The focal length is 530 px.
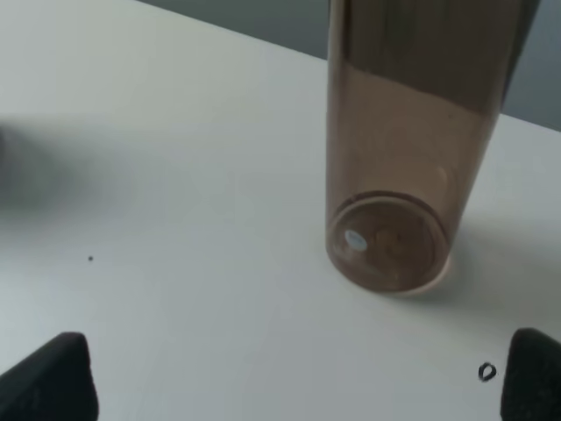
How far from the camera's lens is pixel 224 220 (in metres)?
0.291

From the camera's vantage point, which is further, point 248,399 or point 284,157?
point 284,157

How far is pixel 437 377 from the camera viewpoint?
23.5 cm

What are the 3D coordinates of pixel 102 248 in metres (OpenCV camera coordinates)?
(-0.093, 0.019, 0.276)

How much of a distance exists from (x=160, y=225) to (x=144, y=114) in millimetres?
97

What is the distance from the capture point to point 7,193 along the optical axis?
0.992 feet

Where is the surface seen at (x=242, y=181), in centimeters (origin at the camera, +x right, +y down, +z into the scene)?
(-2.3, -1.7, 31.1)

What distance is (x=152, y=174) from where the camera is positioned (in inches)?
12.27

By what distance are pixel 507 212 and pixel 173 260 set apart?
0.183m

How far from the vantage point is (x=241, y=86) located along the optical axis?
1.205 feet

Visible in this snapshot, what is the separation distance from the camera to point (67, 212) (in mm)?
292

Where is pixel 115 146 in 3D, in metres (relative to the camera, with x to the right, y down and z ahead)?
(-0.102, -0.040, 0.327)

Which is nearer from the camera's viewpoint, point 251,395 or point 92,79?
point 251,395

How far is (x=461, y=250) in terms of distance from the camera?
10.93 inches

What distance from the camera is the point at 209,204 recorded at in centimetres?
29.7

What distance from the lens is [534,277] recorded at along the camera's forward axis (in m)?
0.268

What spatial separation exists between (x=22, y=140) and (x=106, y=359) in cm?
16.5

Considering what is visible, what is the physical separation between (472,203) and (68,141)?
0.792 ft

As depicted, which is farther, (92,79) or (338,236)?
(92,79)

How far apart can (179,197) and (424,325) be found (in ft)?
0.481
